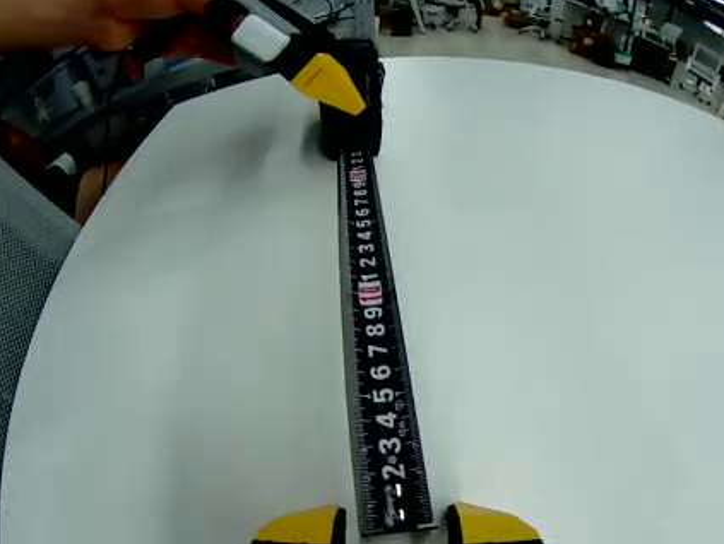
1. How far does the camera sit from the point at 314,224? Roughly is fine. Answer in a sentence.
The point at 314,224 is at a depth of 22 cm.
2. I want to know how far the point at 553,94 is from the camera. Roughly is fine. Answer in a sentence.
From the viewpoint of this photo, the point at 553,94 is 36 cm away.
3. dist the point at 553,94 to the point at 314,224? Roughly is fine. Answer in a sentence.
As the crow flies, the point at 553,94 to the point at 314,224 is 35 cm.
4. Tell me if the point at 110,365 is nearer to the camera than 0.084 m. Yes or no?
No.
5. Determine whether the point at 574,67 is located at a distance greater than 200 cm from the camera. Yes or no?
Yes.
